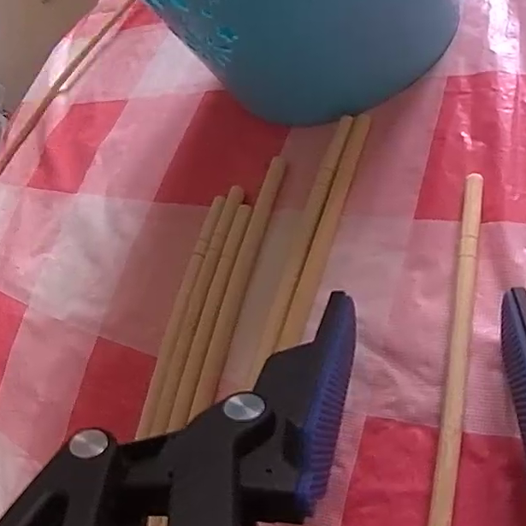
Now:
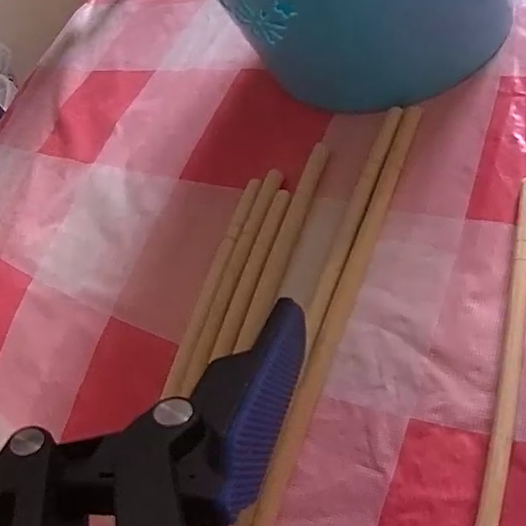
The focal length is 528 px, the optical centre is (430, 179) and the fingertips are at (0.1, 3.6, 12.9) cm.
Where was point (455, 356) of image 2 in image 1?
[406, 352]
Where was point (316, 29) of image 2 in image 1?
[258, 49]
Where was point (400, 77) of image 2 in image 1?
[344, 87]
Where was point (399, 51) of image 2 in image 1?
[341, 62]
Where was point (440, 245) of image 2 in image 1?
[390, 245]
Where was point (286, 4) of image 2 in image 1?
[228, 29]
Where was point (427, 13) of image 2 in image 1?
[362, 22]
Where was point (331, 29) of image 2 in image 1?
[272, 48]
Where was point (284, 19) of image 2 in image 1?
[228, 43]
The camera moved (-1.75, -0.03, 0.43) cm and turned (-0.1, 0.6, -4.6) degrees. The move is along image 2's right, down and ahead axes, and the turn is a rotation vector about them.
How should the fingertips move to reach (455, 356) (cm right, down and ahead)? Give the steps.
Same point in image 1: (406, 352)
Lens distortion: small
With the camera's turn undone = (406, 352) rotated by (0.1, -0.6, 4.6) degrees = (387, 348)
Disparity in x = 387 - 455 = -68 px
Pixels from centre = 387 - 430 = -43 px
Depth = (focal length * move right - pixels from centre * move ahead) / disparity = (528 * (-1.75) - (-43) * 0.43) / (-68) = (-924 - (-18.49)) / (-68) = -905.51 / (-68) = 13.3 cm
Right of the camera ≈ 0.7 cm
Down from the camera ≈ 4.6 cm
From the fingertips = (right, down, depth) - fingertips = (0.7, 4.6, 13.3) - (0.1, 3.6, 12.9) = (0.6, 1.0, 0.4) cm
Would the fingertips close on that exact spot? maybe
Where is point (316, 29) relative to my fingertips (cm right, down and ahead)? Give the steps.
Same point in image 1: (258, 49)
Lens distortion: too large to triangulate
Depth by eye ≈ 14.7 cm
Right of the camera ≈ -3.3 cm
Down from the camera ≈ -4.4 cm
From the fingertips = (right, down, depth) - fingertips = (-3.3, -4.4, 14.7) - (0.1, 3.6, 12.9) = (-3.4, -8.0, 1.8) cm
Would the fingertips close on that exact spot? no
